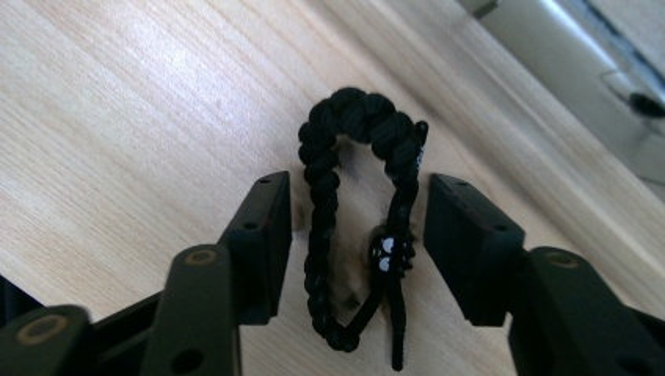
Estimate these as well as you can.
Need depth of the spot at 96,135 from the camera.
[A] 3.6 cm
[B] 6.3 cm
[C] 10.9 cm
C

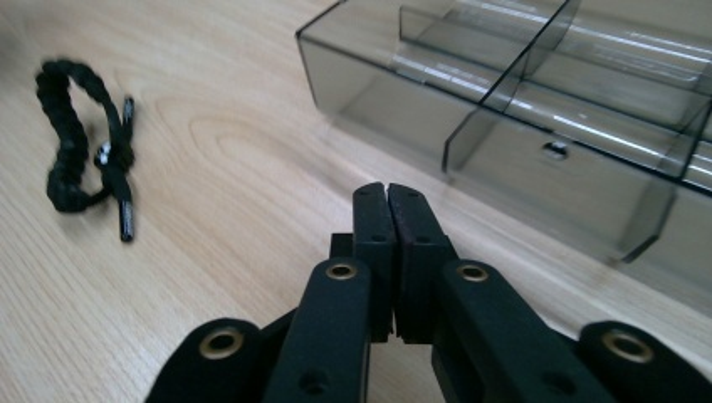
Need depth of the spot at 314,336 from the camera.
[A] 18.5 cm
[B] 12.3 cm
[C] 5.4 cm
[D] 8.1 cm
C

